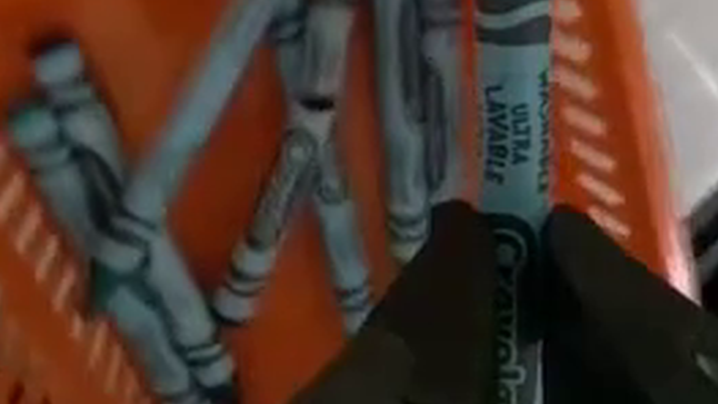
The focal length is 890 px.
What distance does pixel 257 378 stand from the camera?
181mm

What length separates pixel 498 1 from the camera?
88 millimetres

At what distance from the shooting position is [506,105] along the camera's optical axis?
0.092 meters

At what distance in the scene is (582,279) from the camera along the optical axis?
0.274 ft

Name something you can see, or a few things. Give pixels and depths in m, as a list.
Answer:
- blue crayon (506, 12): 0.088 m

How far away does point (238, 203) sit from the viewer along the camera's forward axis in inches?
6.53

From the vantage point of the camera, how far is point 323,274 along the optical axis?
17.9cm

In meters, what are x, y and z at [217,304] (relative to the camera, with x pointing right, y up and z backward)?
(-0.026, -0.019, -0.170)

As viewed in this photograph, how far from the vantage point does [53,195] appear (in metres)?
0.150

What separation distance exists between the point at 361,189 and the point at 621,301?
96 millimetres

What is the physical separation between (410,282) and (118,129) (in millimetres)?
84

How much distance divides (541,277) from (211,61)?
7.2 cm

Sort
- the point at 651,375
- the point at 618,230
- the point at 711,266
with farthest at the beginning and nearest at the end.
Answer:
the point at 711,266
the point at 618,230
the point at 651,375

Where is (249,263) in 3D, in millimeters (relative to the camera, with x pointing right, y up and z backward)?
(-19, -11, -166)

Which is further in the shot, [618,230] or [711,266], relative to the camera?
[711,266]

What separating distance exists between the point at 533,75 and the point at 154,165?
77 millimetres

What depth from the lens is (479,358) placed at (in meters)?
0.070

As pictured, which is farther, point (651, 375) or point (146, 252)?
point (146, 252)
